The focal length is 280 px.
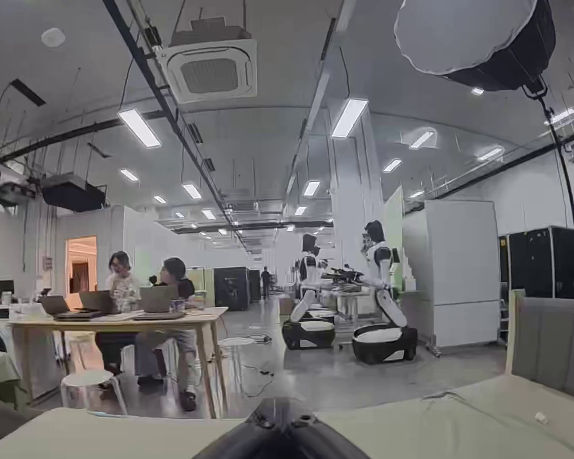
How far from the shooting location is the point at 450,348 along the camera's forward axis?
2.706 meters

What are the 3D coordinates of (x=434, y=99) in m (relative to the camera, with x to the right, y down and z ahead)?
(3.344, -3.135, 5.541)

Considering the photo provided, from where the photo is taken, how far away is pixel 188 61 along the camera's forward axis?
8.269 feet

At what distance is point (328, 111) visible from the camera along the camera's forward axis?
20.803 ft

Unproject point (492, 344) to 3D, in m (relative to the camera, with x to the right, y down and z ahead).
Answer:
(2.613, 1.306, 2.674)

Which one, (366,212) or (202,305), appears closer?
(202,305)

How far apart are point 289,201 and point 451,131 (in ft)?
17.955

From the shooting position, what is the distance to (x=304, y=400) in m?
1.854

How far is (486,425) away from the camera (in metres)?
0.545

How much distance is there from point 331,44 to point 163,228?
6979 mm

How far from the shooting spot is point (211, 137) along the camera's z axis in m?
7.188

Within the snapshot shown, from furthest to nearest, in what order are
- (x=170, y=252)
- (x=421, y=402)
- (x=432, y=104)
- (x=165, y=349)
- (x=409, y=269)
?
(x=170, y=252) → (x=432, y=104) → (x=409, y=269) → (x=165, y=349) → (x=421, y=402)

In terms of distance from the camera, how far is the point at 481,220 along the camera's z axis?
2.854 m

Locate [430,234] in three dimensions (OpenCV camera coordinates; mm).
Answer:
(1612, 3, 2892)

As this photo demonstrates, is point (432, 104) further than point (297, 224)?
No

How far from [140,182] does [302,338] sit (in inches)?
295.67

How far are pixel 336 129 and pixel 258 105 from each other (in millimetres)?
2389

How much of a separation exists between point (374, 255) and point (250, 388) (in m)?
1.818

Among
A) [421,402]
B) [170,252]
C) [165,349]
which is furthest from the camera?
[170,252]

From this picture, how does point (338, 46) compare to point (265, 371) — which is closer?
point (265, 371)

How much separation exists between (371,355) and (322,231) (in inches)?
250.60

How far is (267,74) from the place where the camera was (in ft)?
16.037

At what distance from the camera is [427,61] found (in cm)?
99.9
